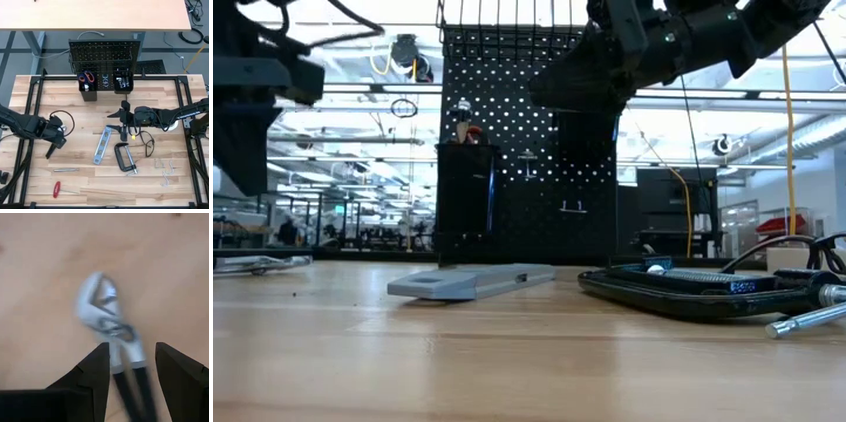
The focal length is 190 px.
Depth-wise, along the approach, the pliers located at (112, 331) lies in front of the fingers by 60 mm.
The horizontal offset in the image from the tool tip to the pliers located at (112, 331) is 14 mm to the left.
